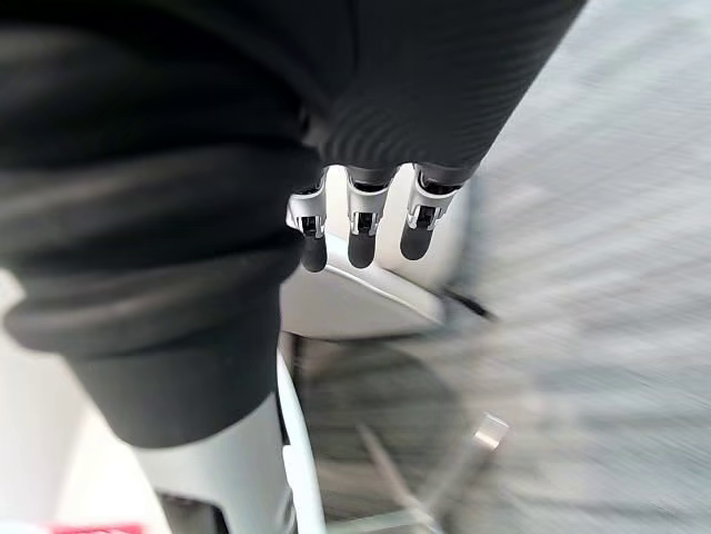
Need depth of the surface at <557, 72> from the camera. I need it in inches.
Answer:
I'd estimate 28.9 in.
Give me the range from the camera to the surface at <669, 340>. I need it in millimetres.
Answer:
That's 487 mm.
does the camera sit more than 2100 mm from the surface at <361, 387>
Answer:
No
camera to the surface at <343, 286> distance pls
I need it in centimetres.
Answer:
It's about 48.1 cm away.
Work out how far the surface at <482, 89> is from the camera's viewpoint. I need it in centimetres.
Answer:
Looks like 6.4 cm.
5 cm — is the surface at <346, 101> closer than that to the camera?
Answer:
No
